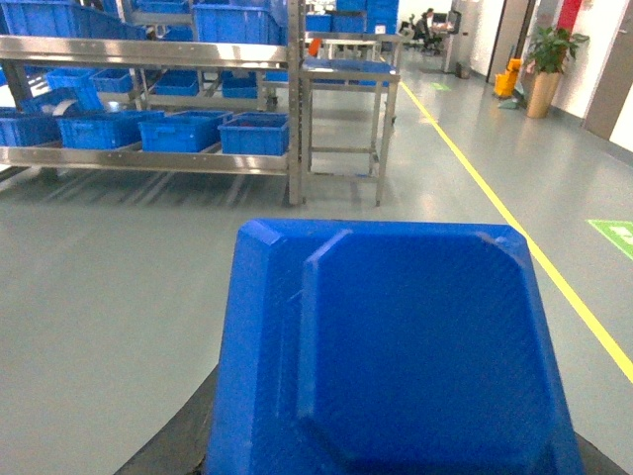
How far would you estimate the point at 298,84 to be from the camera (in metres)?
2.10

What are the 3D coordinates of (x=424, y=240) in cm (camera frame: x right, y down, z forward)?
(1.5, -0.1, 6.3)

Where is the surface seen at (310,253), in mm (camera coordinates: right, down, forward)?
(-3, 1, 63)

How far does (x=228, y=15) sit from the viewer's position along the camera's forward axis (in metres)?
1.82

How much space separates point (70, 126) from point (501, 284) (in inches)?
102.78

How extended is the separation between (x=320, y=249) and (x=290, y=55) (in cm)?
216.9

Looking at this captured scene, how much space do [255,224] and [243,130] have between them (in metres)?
2.17

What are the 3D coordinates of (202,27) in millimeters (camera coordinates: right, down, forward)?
(-577, -1019, 1836)

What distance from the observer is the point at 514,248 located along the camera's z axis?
0.06 m

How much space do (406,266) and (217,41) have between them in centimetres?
211.7

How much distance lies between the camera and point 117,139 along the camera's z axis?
2.21 meters

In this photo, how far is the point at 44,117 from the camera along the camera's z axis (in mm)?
2211

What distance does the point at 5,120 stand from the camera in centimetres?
206.0

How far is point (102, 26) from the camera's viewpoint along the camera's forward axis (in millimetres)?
2059

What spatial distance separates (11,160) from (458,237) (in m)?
2.77

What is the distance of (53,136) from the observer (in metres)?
2.30

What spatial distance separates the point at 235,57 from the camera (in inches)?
73.98
